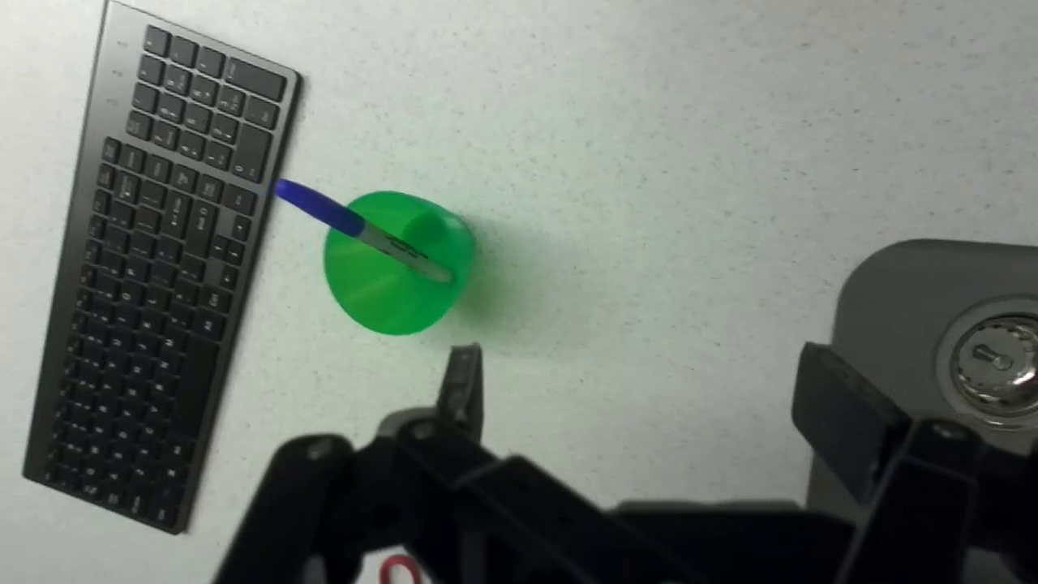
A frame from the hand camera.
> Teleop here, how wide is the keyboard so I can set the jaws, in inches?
about 5.5 inches
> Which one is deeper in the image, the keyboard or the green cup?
the keyboard
